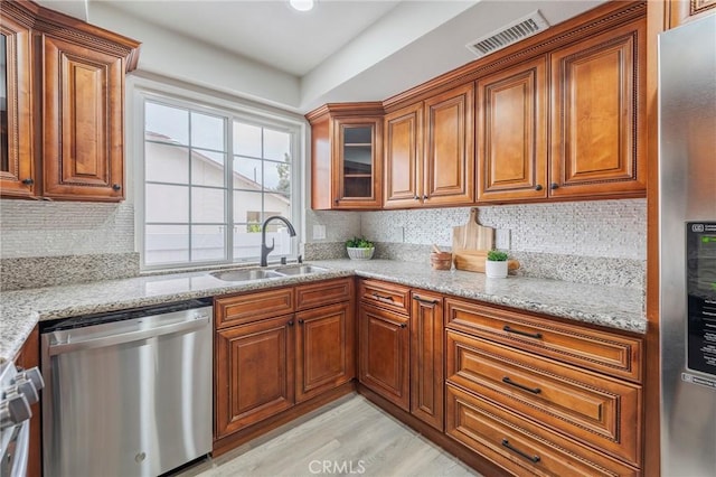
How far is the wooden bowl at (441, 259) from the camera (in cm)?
240.8
